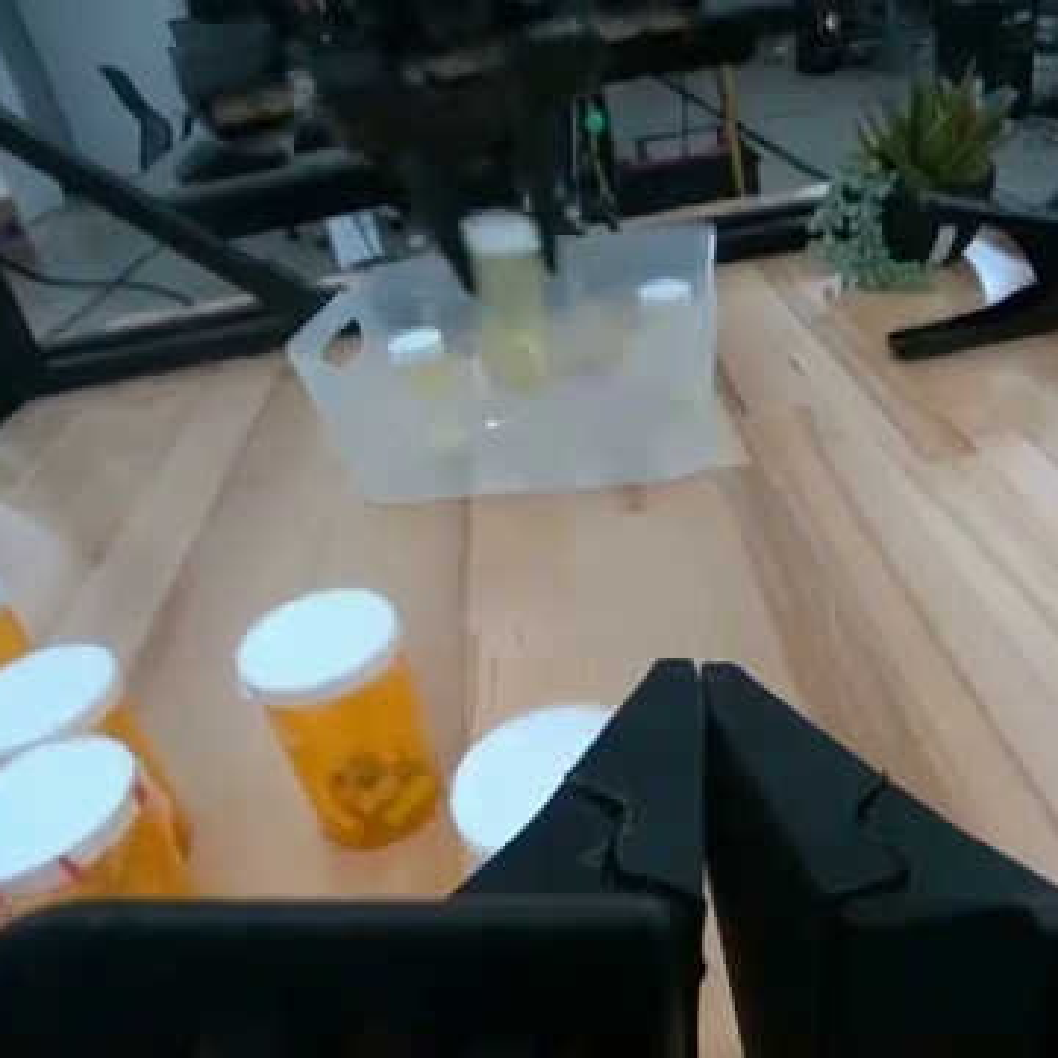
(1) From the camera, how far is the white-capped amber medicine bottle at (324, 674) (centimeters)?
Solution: 25.1cm or so.
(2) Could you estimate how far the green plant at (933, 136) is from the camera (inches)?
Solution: Its depth is about 23.0in.
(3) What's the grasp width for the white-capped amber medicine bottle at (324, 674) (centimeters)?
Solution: Around 3.9cm, I'd say.
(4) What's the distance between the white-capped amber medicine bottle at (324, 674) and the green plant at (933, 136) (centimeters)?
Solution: Close to 51.6cm.
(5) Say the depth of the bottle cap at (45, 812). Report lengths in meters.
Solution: That's 0.220m.
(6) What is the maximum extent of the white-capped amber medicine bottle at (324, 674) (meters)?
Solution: I make the white-capped amber medicine bottle at (324, 674) about 0.077m.
